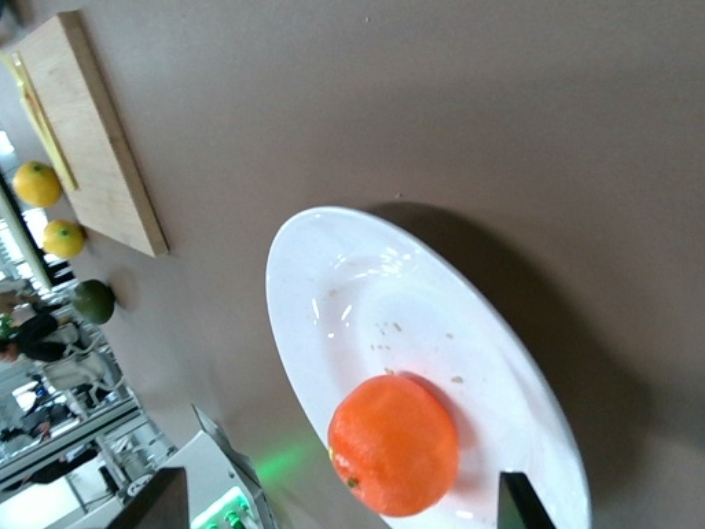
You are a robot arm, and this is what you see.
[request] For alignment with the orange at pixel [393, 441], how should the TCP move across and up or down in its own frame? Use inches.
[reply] right 0.7in, down 1.0in
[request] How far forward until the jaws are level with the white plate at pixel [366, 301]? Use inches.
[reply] 5.2in
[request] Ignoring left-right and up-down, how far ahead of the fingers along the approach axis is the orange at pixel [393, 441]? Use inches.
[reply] 3.7in
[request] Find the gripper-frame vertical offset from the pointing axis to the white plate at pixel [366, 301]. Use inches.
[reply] up 1.5in
